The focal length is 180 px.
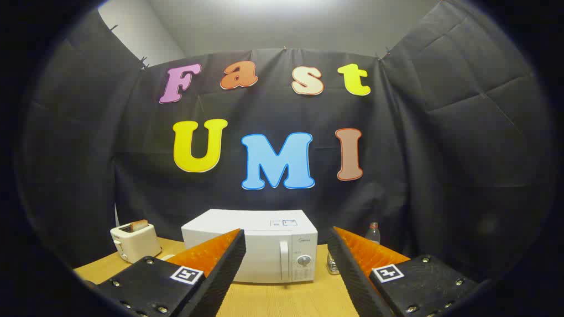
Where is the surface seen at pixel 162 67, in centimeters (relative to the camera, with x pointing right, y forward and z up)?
(-85.3, 90.7, 73.2)

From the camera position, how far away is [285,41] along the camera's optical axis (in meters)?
1.805

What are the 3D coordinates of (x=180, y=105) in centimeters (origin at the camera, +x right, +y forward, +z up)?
(-57.8, 87.2, 34.6)

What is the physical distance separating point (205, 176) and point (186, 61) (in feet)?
2.953

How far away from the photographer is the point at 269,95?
2.932ft

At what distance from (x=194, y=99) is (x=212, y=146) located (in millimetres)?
343

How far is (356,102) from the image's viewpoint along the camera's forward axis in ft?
2.915

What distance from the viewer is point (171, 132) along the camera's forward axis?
84.1 centimetres

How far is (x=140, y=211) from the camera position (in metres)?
0.744

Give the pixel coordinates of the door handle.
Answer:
(283, 268)

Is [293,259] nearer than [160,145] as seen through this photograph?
Yes

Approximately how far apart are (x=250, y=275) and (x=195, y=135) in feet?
2.510

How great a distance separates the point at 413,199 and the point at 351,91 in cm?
73.4

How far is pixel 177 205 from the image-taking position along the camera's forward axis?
78.1 cm

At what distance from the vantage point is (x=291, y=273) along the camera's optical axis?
430mm

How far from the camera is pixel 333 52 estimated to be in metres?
0.965

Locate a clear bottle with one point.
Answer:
(372, 234)

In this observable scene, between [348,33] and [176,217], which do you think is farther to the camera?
[348,33]

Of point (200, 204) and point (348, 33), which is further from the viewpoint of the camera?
point (348, 33)
